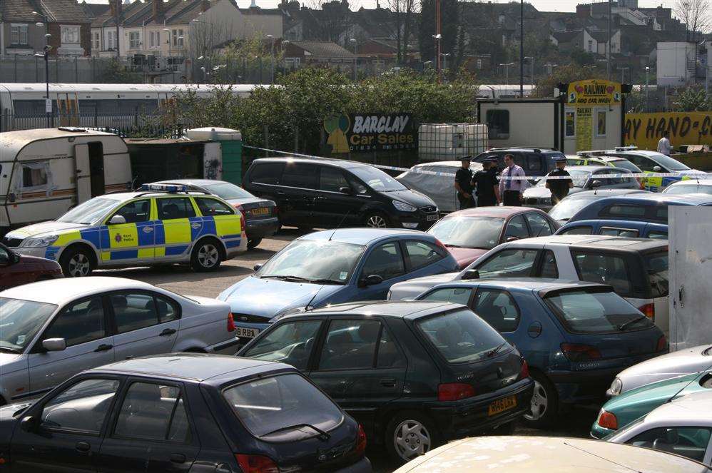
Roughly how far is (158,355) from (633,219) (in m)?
9.11

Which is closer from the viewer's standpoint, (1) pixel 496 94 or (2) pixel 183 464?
(2) pixel 183 464

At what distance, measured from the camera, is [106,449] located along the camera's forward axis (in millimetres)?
6051

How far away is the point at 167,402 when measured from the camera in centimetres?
595

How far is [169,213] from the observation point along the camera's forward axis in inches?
687

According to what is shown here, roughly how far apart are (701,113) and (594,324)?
43201 millimetres

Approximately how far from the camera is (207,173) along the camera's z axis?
82.8ft

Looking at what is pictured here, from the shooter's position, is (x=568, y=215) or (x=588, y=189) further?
(x=588, y=189)

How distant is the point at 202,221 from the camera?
1788 cm

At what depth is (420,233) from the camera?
12531 millimetres

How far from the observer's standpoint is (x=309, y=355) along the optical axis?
315 inches

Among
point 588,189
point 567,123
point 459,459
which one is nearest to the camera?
point 459,459

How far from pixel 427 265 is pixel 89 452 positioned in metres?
6.75

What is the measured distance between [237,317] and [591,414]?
3.98m

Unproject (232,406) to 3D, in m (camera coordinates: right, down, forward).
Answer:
(-0.74, 1.01, 5.79)

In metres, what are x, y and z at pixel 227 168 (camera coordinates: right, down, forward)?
(-3.46, -1.84, 25.98)

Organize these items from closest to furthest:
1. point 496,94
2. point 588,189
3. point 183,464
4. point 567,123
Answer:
point 183,464, point 588,189, point 567,123, point 496,94

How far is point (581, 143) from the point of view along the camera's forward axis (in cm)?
3556

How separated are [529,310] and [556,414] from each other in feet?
3.10

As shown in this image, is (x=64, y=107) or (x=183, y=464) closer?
(x=183, y=464)

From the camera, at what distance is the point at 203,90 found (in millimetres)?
38031

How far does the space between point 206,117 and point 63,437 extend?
24.5 m

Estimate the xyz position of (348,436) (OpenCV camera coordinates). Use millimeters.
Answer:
(-48, 1276, 6184)
